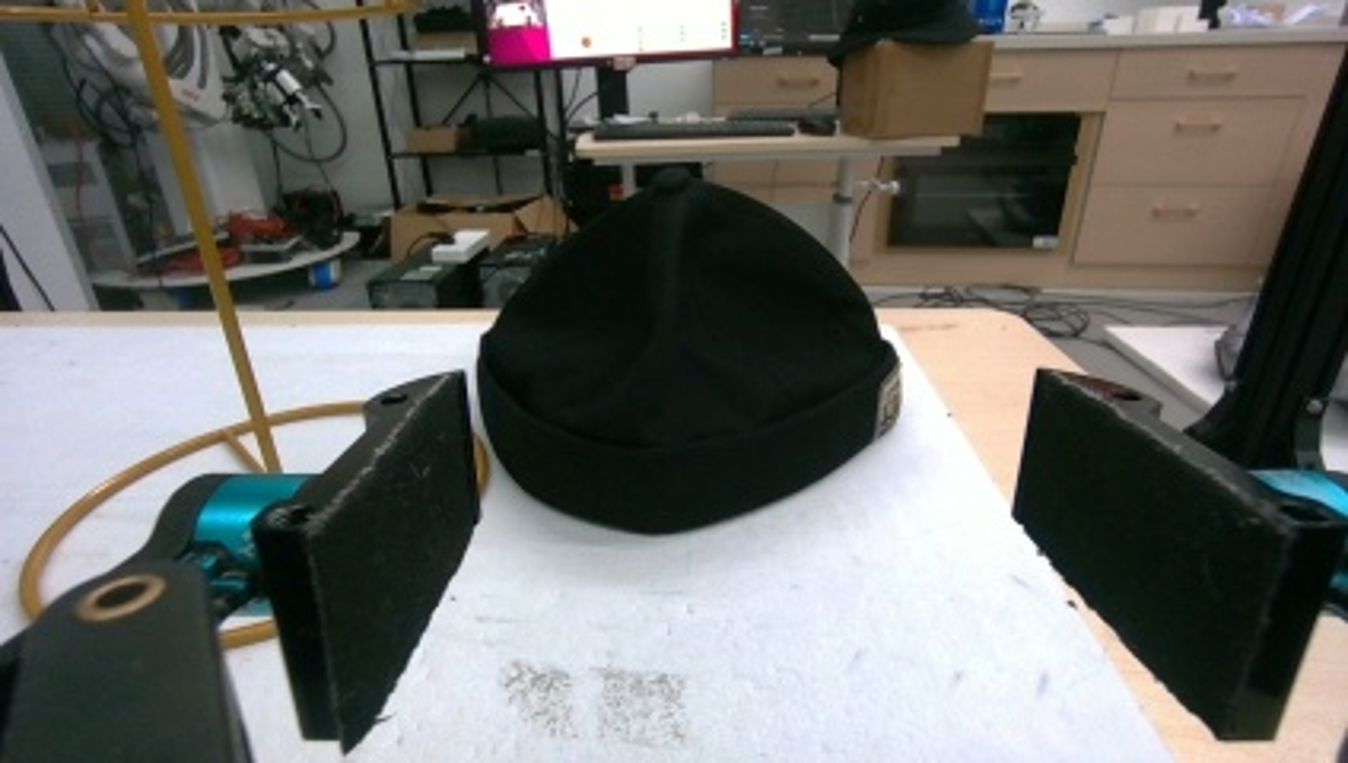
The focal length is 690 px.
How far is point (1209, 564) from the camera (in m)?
0.069
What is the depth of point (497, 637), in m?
0.210
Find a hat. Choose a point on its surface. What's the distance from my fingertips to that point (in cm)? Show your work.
Where the fingertips would meet: at (728, 421), depth ≈ 11.2 cm
Hat: at (691, 364), depth ≈ 27.3 cm
Forward = object depth - fingertip depth = 27.3 - 11.2 = 16.1 cm
Right of the fingertips ≈ -0.2 cm
Down from the fingertips ≈ -1.3 cm
Straight-line distance = √(forward² + right² + down²) = √(16.1² + (-0.2)² + (-1.3)²) = 16.2 cm
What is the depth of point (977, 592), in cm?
22.1
